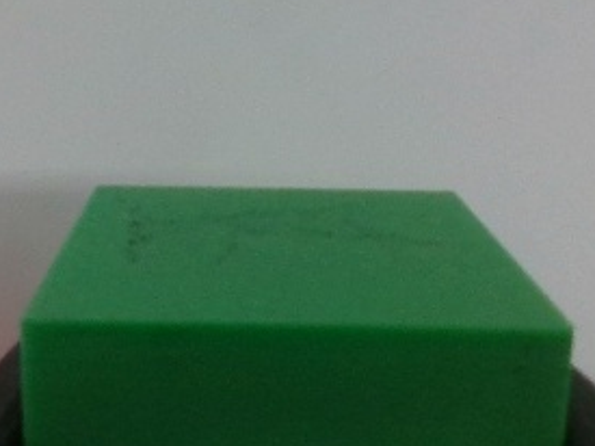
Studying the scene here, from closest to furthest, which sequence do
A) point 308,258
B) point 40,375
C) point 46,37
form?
point 40,375
point 308,258
point 46,37

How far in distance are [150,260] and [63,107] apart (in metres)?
0.116

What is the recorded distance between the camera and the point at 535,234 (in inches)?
9.06

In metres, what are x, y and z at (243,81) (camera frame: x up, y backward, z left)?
(0.032, -0.219, 0.012)

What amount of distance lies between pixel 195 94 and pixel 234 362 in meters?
0.133

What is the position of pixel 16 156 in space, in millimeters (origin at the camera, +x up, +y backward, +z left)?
(15, -218, 64)

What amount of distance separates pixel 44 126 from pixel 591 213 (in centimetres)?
12.6

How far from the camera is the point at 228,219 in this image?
12.9 centimetres

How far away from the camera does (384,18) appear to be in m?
0.219

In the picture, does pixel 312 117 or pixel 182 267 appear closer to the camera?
pixel 182 267

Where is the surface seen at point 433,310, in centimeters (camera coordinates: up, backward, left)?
(-0.9, -10.0, -1.4)

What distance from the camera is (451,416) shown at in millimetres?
98

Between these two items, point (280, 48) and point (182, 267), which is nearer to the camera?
point (182, 267)

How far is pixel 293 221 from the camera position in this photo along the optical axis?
0.127 meters

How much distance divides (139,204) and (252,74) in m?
0.088

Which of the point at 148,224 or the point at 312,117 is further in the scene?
the point at 312,117

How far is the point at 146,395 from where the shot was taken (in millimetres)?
94

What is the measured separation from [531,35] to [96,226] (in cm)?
13.2

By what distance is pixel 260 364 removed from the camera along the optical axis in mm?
94

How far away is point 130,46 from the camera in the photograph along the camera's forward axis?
216 mm

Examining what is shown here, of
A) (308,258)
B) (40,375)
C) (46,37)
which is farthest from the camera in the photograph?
(46,37)

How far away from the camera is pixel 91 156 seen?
219mm

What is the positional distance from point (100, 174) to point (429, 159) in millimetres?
75
